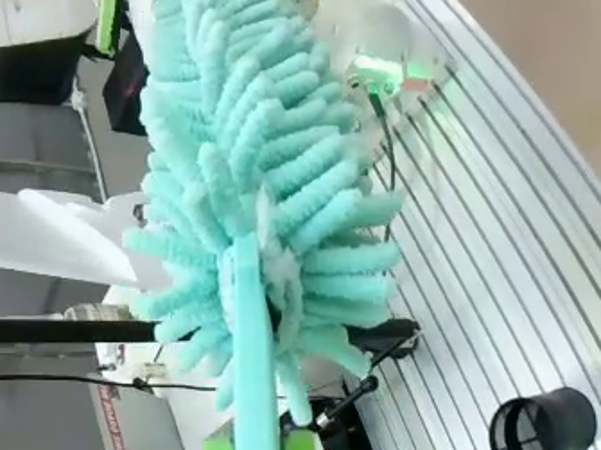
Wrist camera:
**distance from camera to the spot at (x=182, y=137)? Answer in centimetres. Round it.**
19 cm.

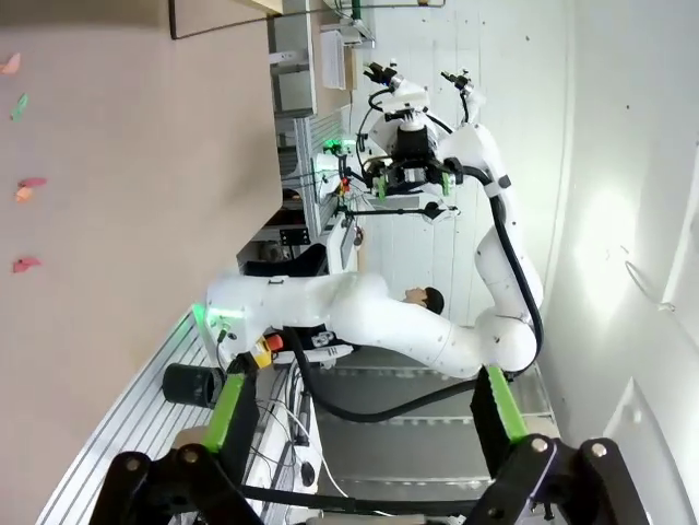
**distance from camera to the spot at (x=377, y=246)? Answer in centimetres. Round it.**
380 cm.

